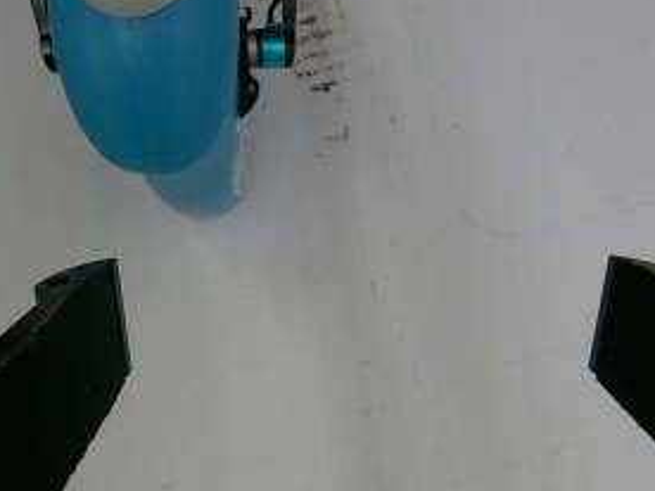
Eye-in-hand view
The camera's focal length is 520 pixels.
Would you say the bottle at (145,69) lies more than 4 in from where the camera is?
yes
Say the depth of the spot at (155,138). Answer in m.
0.150 m
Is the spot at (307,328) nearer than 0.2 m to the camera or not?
no
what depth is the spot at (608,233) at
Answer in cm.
32.1 cm
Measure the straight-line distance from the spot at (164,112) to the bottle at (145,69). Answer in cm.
1.3 cm
